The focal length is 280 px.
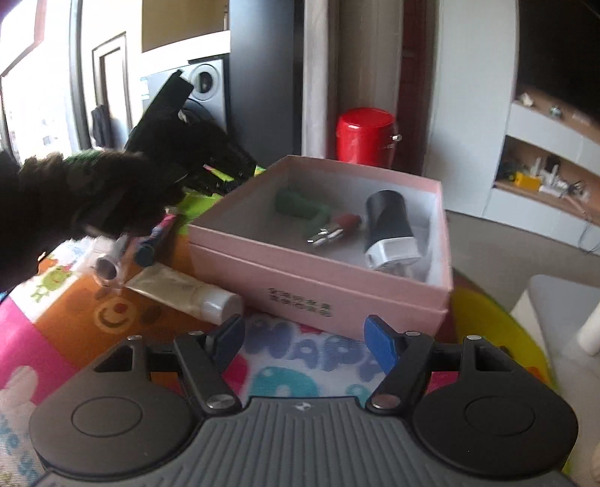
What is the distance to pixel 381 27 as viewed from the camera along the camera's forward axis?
0.977 metres

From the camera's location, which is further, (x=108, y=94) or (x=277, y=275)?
(x=108, y=94)

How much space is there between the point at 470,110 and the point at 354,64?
68.0cm

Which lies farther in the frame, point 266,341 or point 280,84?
point 280,84

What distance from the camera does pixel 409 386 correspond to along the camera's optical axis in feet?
0.201

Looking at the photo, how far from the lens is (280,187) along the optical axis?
1.117 feet

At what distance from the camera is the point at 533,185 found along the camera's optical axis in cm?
133.2

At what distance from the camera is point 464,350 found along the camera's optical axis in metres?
0.077

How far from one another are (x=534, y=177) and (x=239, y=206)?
200.5cm

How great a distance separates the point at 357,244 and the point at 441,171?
1.442 m

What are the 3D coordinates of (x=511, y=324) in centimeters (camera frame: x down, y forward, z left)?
(7.0, 21.1, -20.3)

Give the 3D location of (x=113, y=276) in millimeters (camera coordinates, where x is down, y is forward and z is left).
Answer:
(23, 230, 187)

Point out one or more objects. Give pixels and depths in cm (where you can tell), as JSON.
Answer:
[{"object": "white cap", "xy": [220, 305], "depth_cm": 19.2}, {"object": "colourful mat", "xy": [300, 360], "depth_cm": 19.0}, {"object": "silvery pen-like tube", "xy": [113, 259], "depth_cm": 23.3}, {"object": "blue-tipped marker", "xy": [154, 240]}, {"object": "pink box", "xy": [319, 289], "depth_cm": 18.3}]

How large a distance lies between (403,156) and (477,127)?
510mm

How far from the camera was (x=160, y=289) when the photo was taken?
223 mm

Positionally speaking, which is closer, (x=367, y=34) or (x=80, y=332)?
(x=80, y=332)

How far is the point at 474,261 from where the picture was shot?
3.913 feet

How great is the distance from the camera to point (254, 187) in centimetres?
28.7
